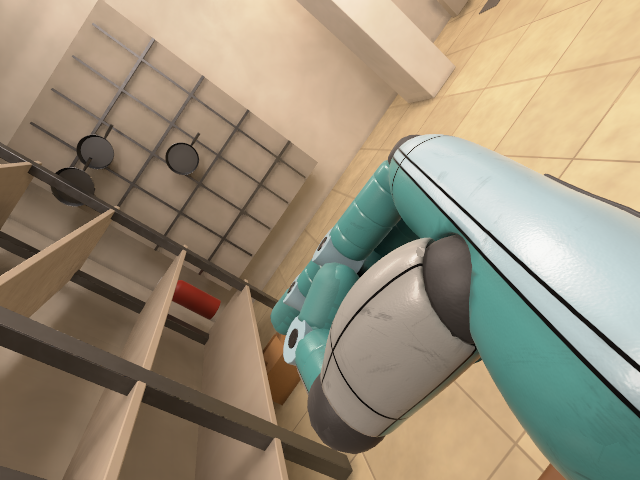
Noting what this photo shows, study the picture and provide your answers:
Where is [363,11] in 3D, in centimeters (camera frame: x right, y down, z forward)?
(28.2, -148.3, 246.0)

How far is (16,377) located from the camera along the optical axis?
1.732m

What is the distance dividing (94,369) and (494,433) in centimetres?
116.5

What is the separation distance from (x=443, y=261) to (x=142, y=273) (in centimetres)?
357.3

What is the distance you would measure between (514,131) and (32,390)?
2510 mm

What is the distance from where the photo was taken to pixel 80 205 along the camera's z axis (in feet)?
9.030

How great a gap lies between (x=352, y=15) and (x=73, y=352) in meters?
2.417

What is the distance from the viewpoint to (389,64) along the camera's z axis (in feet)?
8.816

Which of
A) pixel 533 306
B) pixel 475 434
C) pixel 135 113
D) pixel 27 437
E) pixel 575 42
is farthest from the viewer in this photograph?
pixel 135 113

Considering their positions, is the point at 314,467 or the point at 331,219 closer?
the point at 314,467

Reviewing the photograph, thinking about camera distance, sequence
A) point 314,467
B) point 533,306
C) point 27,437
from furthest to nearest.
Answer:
point 27,437, point 314,467, point 533,306

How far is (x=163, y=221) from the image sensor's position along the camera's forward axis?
303.5 cm

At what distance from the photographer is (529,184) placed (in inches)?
3.34

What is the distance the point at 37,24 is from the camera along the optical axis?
2.693m

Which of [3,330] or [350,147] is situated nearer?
[3,330]

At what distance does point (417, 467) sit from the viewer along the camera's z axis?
122.3 cm

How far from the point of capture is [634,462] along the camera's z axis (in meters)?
0.052

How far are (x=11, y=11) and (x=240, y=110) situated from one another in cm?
166.3

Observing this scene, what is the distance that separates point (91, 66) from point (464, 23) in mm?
2848

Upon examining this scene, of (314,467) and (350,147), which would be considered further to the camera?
(350,147)

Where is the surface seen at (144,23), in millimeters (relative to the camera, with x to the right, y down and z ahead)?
(-1320, -1628, 2851)

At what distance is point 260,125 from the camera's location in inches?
119.78

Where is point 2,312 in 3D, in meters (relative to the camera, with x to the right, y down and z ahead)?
(-0.880, 0.201, 1.050)
